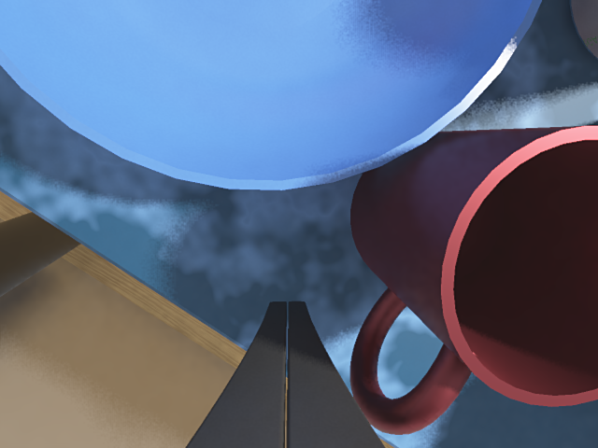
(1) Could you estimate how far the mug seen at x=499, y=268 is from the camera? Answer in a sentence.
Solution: It's 0.184 m away.
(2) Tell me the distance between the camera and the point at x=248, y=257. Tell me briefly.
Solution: Close to 0.187 m.
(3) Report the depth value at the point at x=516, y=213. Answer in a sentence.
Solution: That's 0.184 m.
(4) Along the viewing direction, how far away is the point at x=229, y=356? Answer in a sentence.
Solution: It's roughly 1.034 m from the lens.
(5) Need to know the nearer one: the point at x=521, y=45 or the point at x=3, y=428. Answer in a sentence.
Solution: It looks like the point at x=521, y=45 is nearer.
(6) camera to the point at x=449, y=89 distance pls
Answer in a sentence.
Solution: It's about 0.149 m away.
